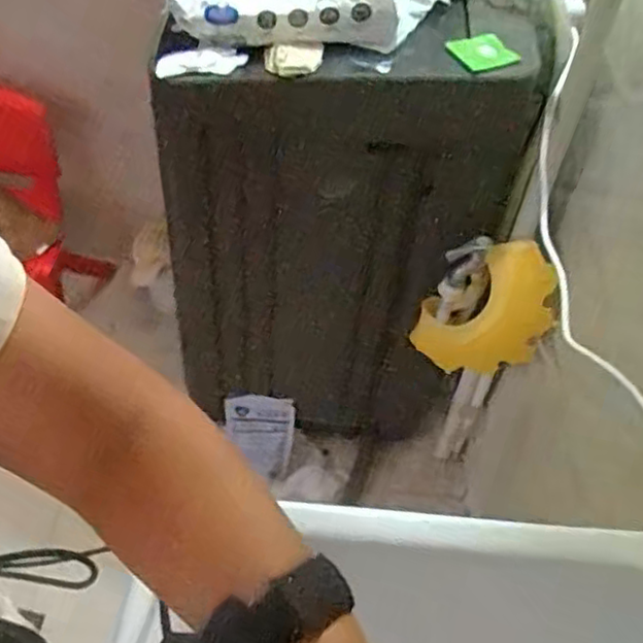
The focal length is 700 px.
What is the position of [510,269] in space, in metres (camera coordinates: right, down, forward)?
(0.260, -0.072, 0.981)

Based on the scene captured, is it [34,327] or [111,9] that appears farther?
[111,9]

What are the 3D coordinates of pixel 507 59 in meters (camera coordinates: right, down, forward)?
(0.216, -0.306, 0.824)

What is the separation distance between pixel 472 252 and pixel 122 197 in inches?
32.41

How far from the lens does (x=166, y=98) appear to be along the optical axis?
0.906 m

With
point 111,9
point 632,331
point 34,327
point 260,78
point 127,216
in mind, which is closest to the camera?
point 34,327

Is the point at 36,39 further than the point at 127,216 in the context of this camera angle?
No

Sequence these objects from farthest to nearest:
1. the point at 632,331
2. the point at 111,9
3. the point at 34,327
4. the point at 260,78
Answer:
the point at 111,9, the point at 260,78, the point at 632,331, the point at 34,327

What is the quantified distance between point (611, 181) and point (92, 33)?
93.3cm

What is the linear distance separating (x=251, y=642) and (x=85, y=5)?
123.6cm

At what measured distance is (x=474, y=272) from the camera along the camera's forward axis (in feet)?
3.210

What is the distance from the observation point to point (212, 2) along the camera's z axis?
32.68 inches

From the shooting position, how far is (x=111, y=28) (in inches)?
48.86

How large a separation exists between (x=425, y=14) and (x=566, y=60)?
0.601 feet

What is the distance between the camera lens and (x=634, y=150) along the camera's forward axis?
32.14 inches

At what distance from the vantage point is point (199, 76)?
2.809ft

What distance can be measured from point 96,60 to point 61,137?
0.185 metres

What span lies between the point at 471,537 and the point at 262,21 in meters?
0.639

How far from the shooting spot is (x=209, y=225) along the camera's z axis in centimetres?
107.2

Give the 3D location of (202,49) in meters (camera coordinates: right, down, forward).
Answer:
(-0.145, -0.331, 0.839)

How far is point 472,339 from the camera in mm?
1030

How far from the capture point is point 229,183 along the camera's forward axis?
39.04 inches

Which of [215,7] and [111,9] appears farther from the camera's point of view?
[111,9]
